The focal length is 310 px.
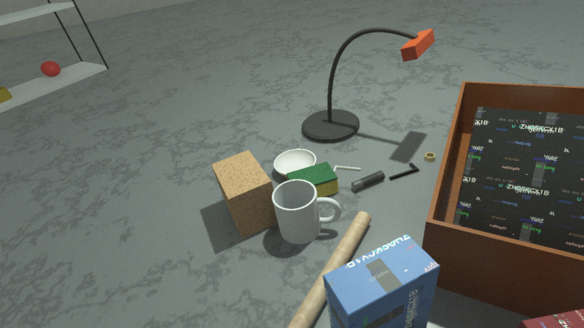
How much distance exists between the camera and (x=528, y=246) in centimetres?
32.5

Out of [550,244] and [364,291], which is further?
[550,244]

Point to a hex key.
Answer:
(405, 173)

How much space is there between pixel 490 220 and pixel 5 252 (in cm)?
86.3

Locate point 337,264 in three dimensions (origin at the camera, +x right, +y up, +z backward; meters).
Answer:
(0.065, -0.144, -0.450)

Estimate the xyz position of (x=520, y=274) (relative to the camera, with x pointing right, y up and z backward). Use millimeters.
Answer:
(252, -122, -350)

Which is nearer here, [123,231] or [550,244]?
[550,244]

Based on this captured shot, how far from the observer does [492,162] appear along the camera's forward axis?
432 mm

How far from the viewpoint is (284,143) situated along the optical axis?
770 mm

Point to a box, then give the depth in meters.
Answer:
[246,192], 0.495 meters

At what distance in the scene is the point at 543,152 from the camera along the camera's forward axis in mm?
408

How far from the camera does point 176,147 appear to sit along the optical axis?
2.735 feet

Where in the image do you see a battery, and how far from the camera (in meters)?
(368, 180), 0.593 meters

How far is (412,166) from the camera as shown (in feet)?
2.05

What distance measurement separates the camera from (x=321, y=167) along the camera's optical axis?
1.996 ft

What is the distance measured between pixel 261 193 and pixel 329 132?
299 millimetres

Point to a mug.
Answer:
(302, 218)

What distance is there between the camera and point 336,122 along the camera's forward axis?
2.553 feet

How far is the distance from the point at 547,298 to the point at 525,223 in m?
0.10

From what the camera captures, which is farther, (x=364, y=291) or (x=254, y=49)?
(x=254, y=49)

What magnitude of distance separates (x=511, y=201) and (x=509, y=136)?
0.288 ft
